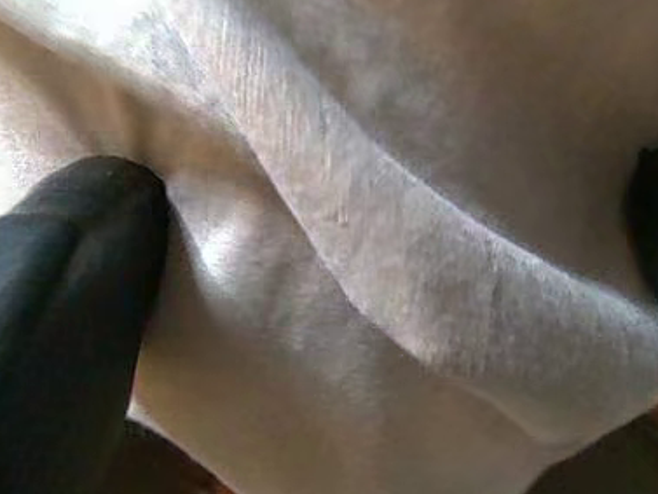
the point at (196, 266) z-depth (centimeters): 9
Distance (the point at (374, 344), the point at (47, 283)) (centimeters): 4
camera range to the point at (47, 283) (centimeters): 7
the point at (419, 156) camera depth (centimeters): 8
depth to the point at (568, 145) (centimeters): 8
